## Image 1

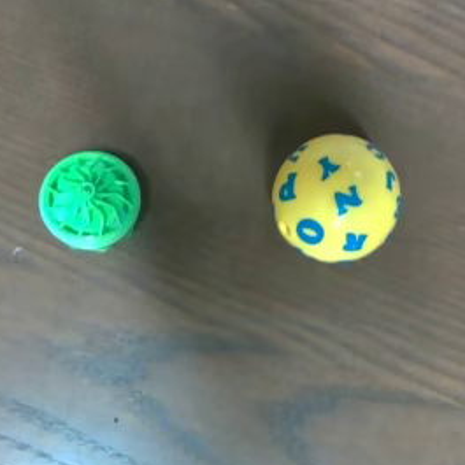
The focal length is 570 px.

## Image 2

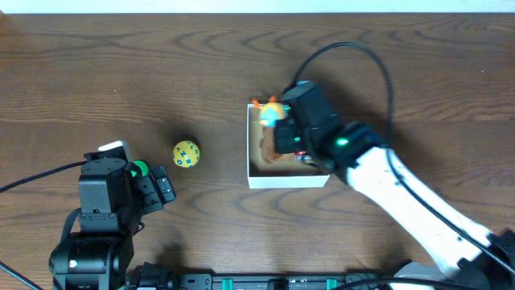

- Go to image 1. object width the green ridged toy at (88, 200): 5cm
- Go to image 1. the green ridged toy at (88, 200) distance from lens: 29cm
